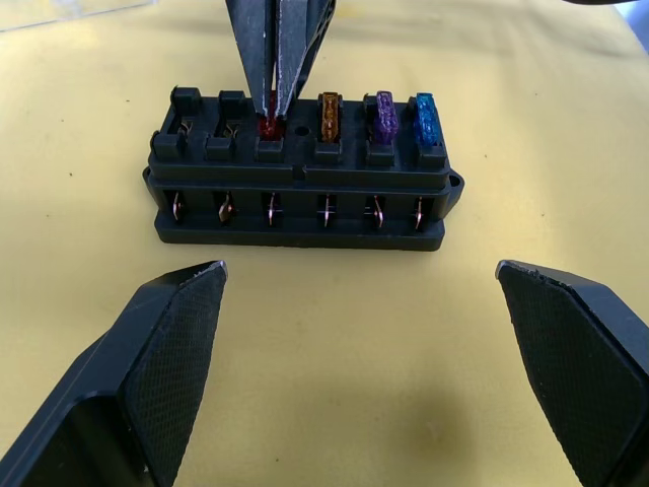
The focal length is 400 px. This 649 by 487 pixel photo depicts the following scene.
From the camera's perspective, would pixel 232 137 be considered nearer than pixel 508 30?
Yes

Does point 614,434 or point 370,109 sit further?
point 370,109

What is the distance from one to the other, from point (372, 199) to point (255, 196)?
0.037 meters

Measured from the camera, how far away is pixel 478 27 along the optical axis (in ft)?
0.740

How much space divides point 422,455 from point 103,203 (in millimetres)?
132

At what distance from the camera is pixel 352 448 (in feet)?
0.322

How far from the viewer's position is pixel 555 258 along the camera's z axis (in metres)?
0.135

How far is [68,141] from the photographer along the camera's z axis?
0.525ft

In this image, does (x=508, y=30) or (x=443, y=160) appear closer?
(x=443, y=160)

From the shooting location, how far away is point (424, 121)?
4.89 inches

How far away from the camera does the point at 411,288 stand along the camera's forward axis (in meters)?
0.127

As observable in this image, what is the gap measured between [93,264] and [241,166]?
5.9 centimetres

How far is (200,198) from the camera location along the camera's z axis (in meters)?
0.126

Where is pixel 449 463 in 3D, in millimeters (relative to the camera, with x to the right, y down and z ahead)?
(31, 55, 97)

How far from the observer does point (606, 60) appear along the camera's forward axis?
8.32 inches

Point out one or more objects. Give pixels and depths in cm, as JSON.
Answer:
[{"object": "red fuse", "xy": [270, 128], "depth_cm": 12.0}]

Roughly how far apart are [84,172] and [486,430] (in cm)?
16.1

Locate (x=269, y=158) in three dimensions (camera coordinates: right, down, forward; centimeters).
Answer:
(-1.6, -2.5, 11.9)
